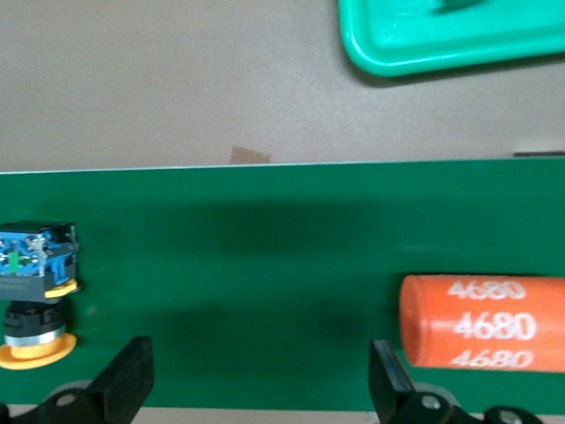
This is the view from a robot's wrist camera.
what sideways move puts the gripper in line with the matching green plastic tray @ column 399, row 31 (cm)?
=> That's 8.7 cm right.
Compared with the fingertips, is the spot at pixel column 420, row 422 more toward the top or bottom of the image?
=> The spot at pixel column 420, row 422 is nearer the bottom of the image than the fingertips.
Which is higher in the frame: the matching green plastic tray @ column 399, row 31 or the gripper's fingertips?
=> The matching green plastic tray @ column 399, row 31 is higher in the frame.
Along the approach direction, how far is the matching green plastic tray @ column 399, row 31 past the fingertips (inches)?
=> Something like 4.2 in.
